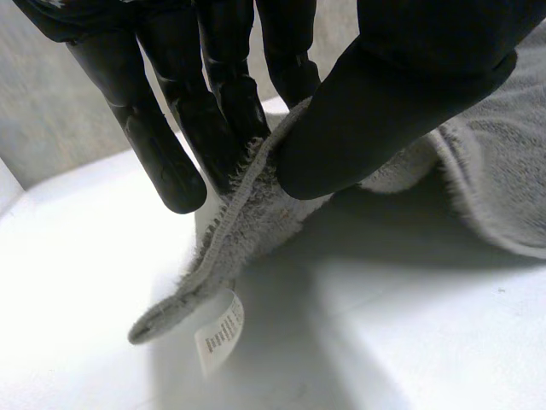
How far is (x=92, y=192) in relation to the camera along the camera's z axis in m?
0.478

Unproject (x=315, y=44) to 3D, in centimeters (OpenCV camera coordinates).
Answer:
(8.0, -31.4, 64.2)

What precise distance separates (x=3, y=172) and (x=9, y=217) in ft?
0.386

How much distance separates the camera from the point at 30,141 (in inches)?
22.37

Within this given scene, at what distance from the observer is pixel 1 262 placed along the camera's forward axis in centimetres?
36.9

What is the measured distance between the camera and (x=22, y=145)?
568mm

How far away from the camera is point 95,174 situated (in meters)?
0.545

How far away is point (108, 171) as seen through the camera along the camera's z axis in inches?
21.39

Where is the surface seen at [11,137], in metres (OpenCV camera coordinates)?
(-0.441, -0.118, 0.558)

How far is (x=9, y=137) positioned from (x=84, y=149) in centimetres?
11.2

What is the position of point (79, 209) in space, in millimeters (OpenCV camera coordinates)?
(-256, 2, 439)

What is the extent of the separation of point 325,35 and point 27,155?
58.3 centimetres

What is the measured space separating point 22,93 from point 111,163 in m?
0.171

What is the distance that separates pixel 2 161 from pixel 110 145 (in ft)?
0.559

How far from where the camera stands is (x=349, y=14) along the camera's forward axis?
0.636 meters

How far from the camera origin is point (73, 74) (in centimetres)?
54.7

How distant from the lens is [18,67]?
52.1 centimetres
